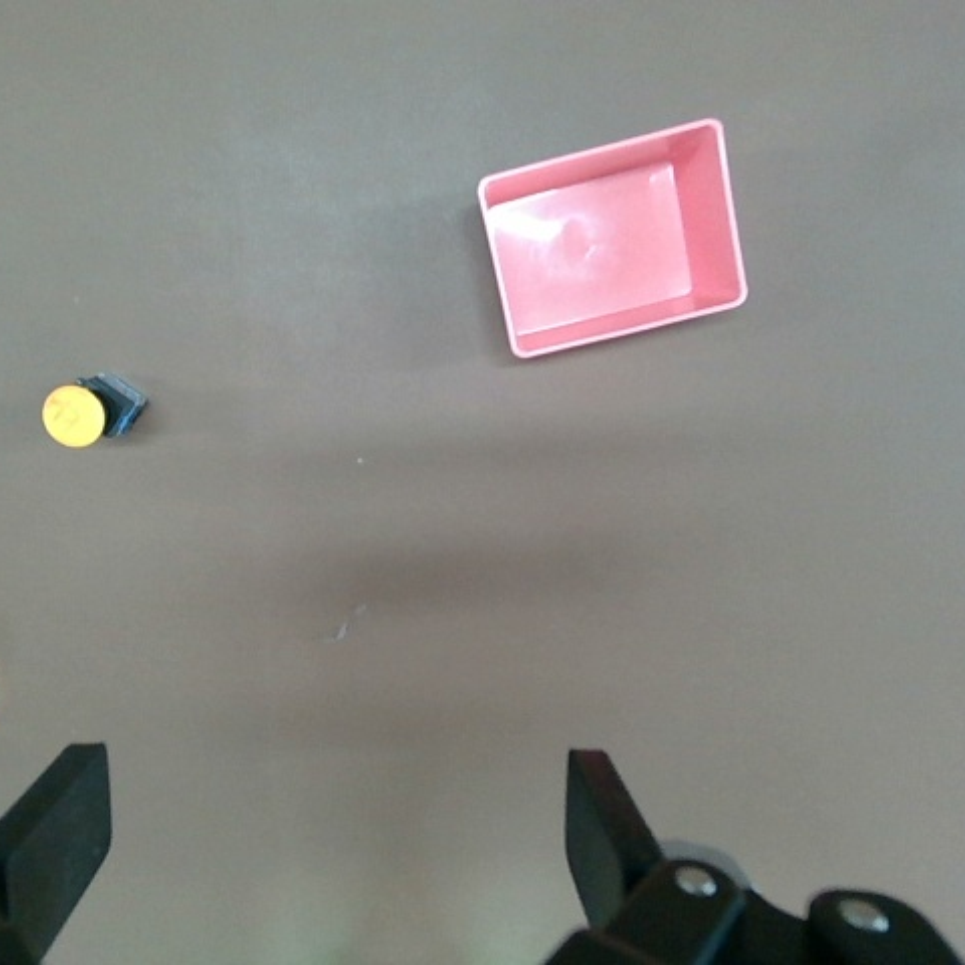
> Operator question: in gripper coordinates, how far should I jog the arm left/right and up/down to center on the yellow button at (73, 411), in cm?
Left: 18.1 cm; up: 6.9 cm
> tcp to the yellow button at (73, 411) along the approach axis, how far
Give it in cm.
~31.5 cm
